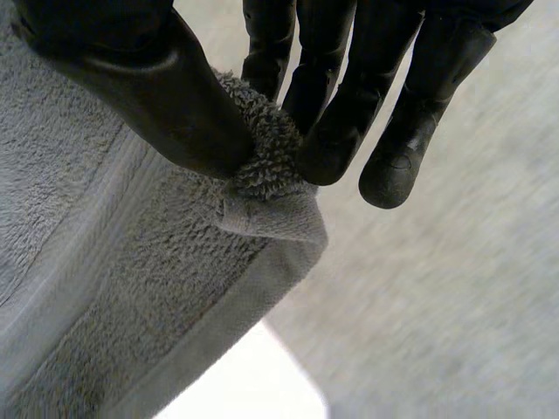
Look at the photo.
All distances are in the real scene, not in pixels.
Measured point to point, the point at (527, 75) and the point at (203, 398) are 0.731 meters apart.
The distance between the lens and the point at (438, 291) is 0.646 meters.
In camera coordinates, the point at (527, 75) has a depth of 0.566 meters.
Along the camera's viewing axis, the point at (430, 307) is 0.654 meters out.
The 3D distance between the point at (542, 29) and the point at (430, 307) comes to 0.510 meters.
